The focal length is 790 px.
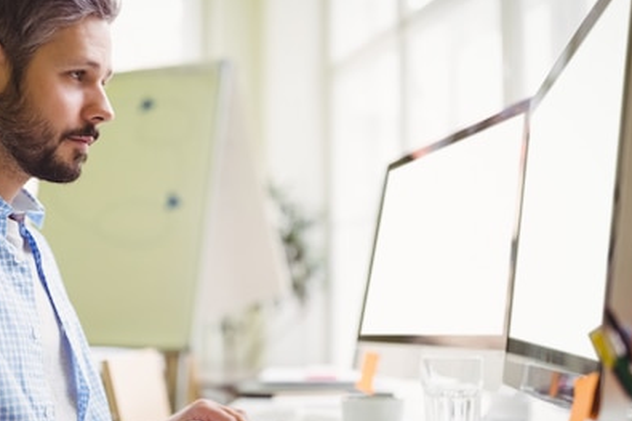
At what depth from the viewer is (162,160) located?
250 cm

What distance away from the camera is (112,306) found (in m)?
2.38

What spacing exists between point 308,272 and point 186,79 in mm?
1488

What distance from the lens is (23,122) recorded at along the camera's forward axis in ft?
3.38

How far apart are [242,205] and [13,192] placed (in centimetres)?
139

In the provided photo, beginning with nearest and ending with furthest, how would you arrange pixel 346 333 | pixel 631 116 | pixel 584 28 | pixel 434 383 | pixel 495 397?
pixel 631 116 < pixel 584 28 < pixel 434 383 < pixel 495 397 < pixel 346 333

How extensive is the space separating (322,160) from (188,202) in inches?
77.3

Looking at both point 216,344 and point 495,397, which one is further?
point 216,344

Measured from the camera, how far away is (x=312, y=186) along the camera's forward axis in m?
4.29

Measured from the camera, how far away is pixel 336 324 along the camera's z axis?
4.12 meters

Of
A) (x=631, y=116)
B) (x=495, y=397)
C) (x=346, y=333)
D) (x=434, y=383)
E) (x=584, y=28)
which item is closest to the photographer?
(x=631, y=116)

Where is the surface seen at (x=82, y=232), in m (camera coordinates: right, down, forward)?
(-0.74, 0.07, 2.47)

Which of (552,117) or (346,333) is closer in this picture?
(552,117)

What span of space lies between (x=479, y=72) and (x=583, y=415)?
2472 mm

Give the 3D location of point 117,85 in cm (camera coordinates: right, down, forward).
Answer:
(-67, -42, 267)

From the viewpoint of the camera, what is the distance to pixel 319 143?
433 centimetres

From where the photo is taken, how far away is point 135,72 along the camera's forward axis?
267 centimetres

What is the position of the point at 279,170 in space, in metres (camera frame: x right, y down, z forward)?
(-0.20, -0.22, 4.31)

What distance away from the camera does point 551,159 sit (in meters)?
0.91

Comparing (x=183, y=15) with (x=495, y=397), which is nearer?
(x=495, y=397)

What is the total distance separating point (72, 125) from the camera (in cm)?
108

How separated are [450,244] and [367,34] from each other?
2.86 meters

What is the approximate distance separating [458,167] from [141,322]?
1393mm
